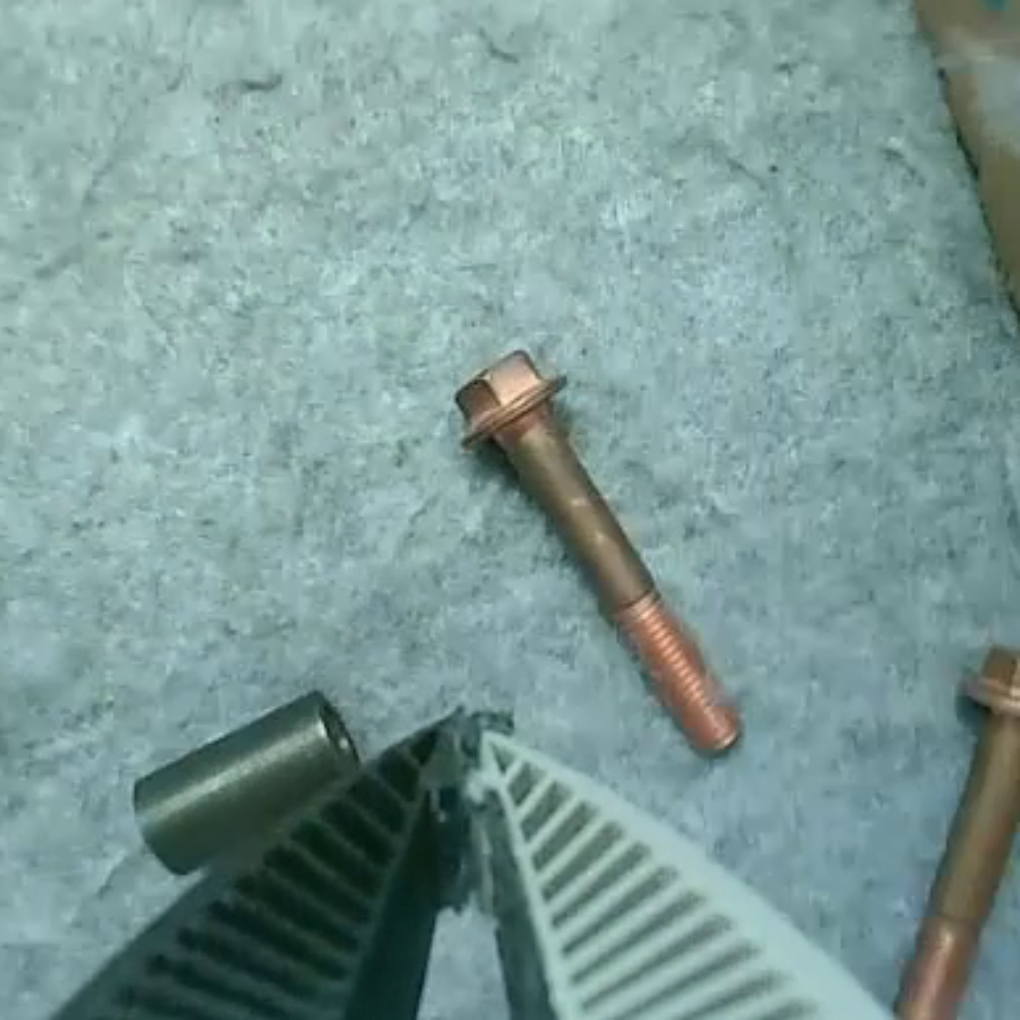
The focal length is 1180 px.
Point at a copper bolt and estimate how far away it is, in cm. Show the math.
Location: (504, 401)
Endpoints: (491, 368), (677, 725)
Size in pixels = sqrt((677 - 491)**2 + (725 - 368)**2) = 403 px
Actual size ~ 6.9 cm
Depth = focal length * actual size / size in pixels = 1180 * 6.9 / 403 = 20.2 cm
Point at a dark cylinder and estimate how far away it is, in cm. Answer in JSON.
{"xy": [212, 805], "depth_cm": 19.2}
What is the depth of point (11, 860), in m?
0.206
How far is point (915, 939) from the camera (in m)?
0.206
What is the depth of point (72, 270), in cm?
21.0
